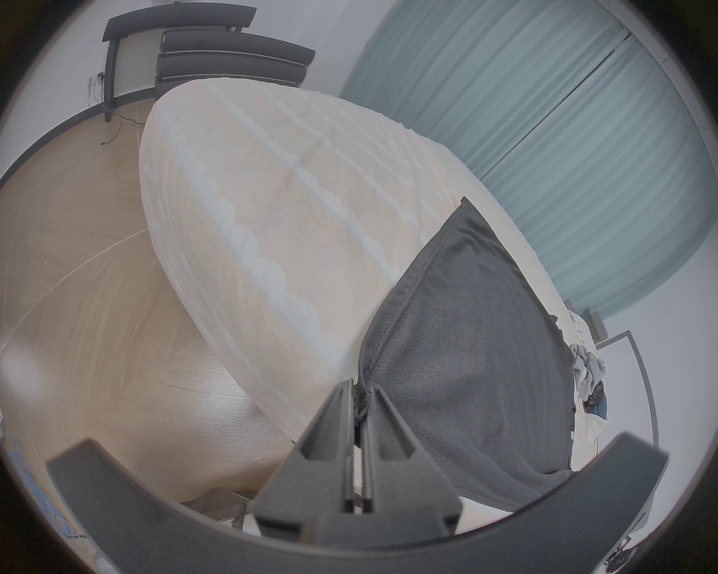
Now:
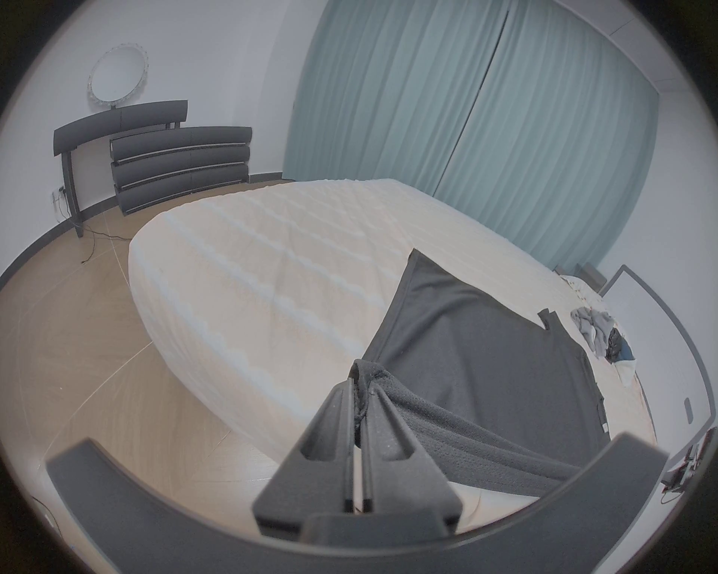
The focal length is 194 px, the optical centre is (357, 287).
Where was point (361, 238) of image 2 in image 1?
[406, 167]
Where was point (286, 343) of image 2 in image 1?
[291, 213]
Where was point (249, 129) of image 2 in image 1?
[312, 52]
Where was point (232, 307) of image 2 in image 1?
[241, 160]
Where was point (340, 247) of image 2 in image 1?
[383, 162]
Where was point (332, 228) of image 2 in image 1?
[378, 146]
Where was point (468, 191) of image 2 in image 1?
[515, 190]
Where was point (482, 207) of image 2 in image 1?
[522, 212]
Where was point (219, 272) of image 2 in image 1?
[240, 130]
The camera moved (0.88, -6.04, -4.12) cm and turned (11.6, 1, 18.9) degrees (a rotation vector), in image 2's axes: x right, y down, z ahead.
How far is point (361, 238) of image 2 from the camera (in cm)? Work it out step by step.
Same point in image 1: (406, 167)
Lens distortion: too large to triangulate
Estimated depth ≈ 36.7 cm
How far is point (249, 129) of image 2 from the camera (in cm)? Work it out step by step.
Same point in image 1: (312, 52)
Lens distortion: too large to triangulate
Estimated depth ≈ 131.7 cm
